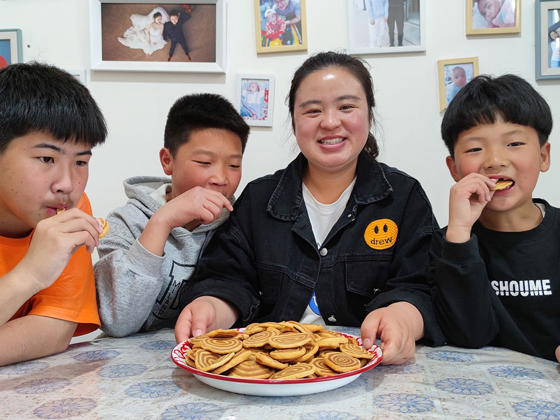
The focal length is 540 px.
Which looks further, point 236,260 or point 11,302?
point 236,260

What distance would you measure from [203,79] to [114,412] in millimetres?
1420

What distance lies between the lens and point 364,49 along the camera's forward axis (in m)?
1.84

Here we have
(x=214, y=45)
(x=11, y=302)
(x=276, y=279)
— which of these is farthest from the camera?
(x=214, y=45)

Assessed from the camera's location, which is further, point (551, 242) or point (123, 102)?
point (123, 102)

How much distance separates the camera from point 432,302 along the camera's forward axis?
3.72 feet

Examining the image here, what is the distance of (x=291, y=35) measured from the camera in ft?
6.11

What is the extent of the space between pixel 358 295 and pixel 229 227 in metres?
0.37

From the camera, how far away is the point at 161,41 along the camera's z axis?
6.25ft

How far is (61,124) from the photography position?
101 centimetres

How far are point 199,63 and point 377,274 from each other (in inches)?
40.7

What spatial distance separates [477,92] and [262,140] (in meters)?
0.85

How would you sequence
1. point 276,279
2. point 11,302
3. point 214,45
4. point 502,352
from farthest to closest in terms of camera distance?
point 214,45 → point 276,279 → point 502,352 → point 11,302

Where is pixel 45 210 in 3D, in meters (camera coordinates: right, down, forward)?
(-0.44, 0.00, 1.01)

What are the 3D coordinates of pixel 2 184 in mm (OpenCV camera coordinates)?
(-508, -47, 982)

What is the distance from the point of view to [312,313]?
52.0 inches

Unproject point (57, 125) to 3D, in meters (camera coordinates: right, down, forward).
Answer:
(-0.42, -0.16, 1.01)

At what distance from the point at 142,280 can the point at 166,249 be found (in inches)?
7.9

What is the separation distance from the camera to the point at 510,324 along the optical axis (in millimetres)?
1135

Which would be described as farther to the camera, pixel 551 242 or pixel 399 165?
pixel 399 165

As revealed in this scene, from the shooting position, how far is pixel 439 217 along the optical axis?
1874mm

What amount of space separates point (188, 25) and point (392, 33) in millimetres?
702

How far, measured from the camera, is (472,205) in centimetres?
113
